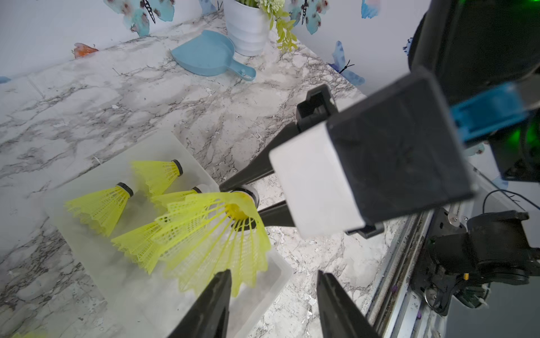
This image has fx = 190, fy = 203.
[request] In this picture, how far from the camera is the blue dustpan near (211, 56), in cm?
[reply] 46.0 centimeters
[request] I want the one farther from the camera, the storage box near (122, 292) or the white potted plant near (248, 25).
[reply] the white potted plant
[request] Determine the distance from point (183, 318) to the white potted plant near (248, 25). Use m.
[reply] 0.506 meters
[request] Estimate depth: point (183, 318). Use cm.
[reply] 6.5 centimeters
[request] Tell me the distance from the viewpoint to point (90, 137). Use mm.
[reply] 327 millimeters
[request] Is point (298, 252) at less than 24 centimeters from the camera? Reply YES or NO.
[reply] NO
